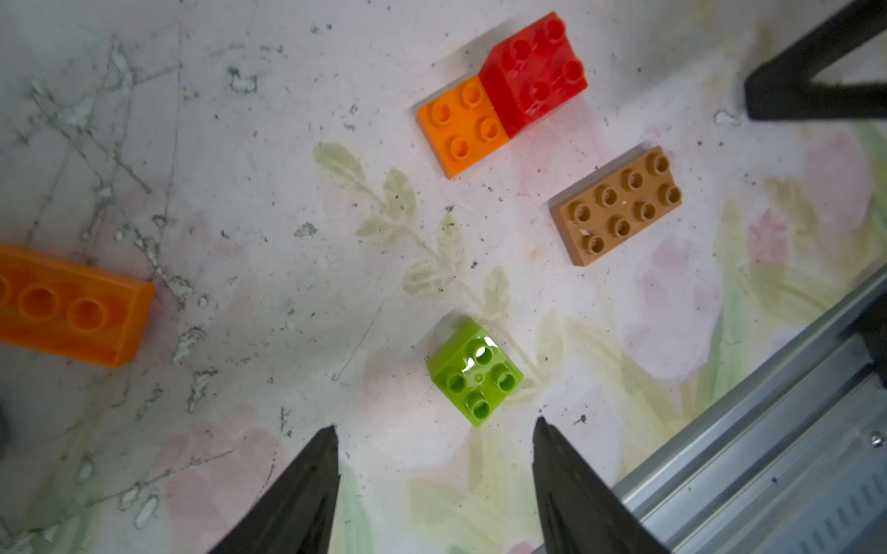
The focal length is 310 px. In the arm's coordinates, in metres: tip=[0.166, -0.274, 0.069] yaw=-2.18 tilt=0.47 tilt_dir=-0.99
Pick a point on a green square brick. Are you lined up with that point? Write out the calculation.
Green square brick: pixel (475, 371)
Going straight down, the gripper lands at: (415, 373)
Offset right in the image ≈ 0.025 m
Offset up in the image ≈ 0.006 m
Image right, in the arm's axes = (cos(yaw), sin(yaw)) = (cos(-2.18), sin(-2.18)) = (-0.572, -0.820)
Image up, in the arm's axes = (-sin(yaw), cos(yaw)) = (0.820, -0.572)
Move = offset right × image right + offset up × image up = 0.025 × (-0.572, -0.820) + 0.006 × (0.820, -0.572) = (-0.009, -0.024) m
New position = tip + move = (0.166, -0.274) + (-0.009, -0.024) = (0.157, -0.298) m
Distance to move = √((-0.009)² + (-0.024)²) = 0.026 m
Lined up (within 0.02 m)? 0.026 ≥ 0.02, so no
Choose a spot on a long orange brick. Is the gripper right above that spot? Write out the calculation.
Long orange brick: pixel (72, 307)
Going straight down, the gripper lands at: (415, 373)
Offset right in the image ≈ -0.131 m
Offset up in the image ≈ 0.036 m
Image right, in the arm's axes = (cos(yaw), sin(yaw)) = (cos(-2.18), sin(-2.18)) = (-0.572, -0.820)
Image up, in the arm's axes = (-sin(yaw), cos(yaw)) = (0.820, -0.572)
Move = offset right × image right + offset up × image up = -0.131 × (-0.572, -0.820) + 0.036 × (0.820, -0.572) = (0.104, 0.087) m
New position = tip + move = (0.166, -0.274) + (0.104, 0.087) = (0.270, -0.187) m
Distance to move = √(0.104² + 0.087²) = 0.136 m
Lined up (within 0.02 m)? 0.136 ≥ 0.02, so no
